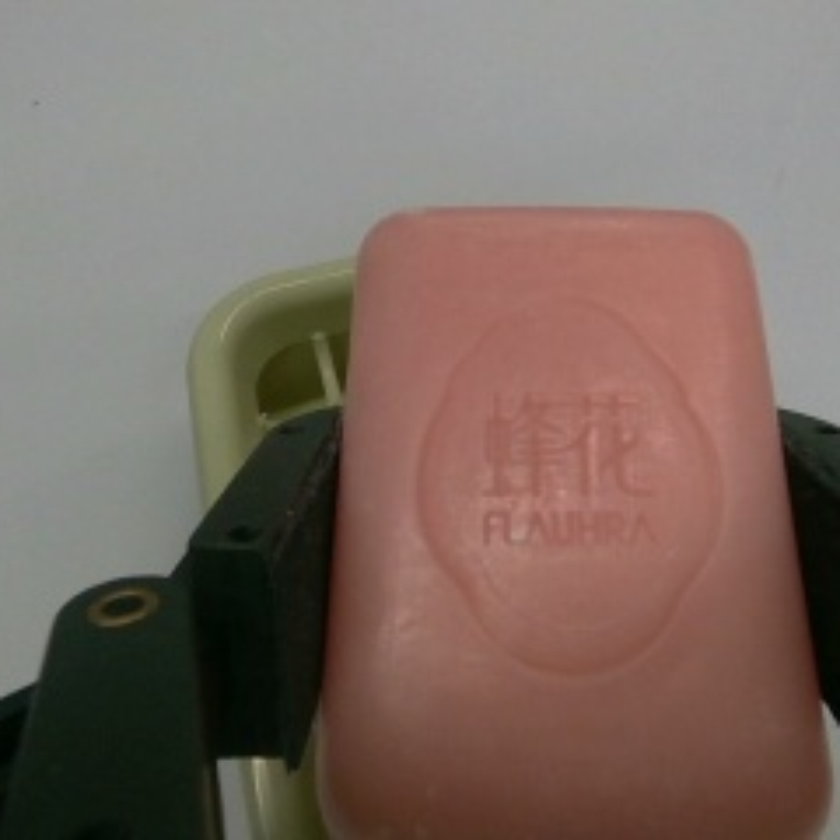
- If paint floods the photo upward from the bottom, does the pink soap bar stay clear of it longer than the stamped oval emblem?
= no
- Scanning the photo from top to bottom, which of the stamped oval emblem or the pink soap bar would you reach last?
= the pink soap bar
